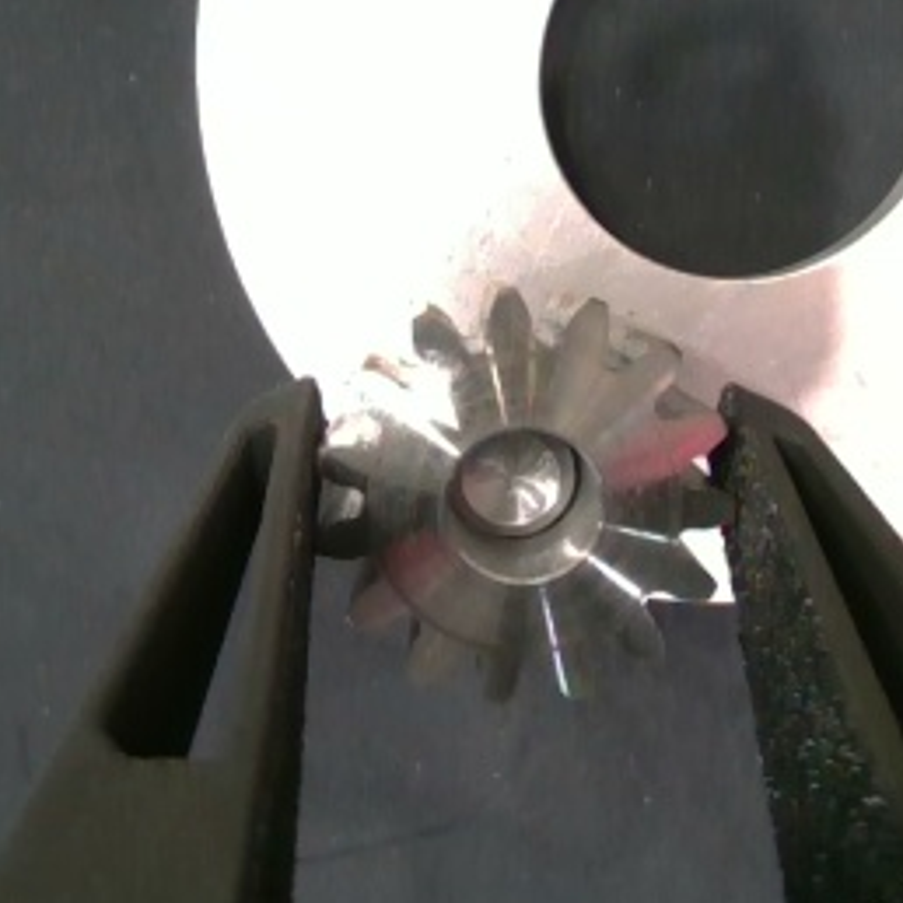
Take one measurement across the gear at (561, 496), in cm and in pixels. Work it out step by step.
Physical span ≈ 3.9 cm
Endpoints: (329, 488), (717, 503)
Apparent span = √((717 - 329)² + (503 - 488)²) = 388 px
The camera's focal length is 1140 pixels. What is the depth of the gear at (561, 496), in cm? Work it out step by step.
Distance = focal length · physical span / apparent span = 1140 · 3.9 / 388 = 11.5 cm
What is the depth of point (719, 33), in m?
0.145
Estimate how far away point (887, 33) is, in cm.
14.4
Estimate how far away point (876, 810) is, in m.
0.077
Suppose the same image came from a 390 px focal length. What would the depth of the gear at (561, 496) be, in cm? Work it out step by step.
Distance = focal length · physical span / apparent span = 390 · 3.9 / 388 = 3.9 cm
